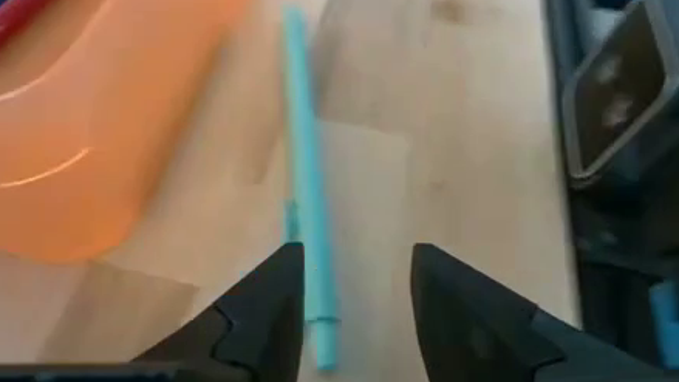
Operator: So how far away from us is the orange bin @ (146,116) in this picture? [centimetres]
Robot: 14.1
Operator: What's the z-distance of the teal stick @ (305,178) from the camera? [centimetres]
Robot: 15.5
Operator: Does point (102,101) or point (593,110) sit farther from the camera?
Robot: point (593,110)
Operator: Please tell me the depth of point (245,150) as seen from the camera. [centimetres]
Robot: 16.4
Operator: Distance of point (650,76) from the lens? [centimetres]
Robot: 13.4
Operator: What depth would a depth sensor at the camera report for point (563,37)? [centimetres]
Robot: 21.8
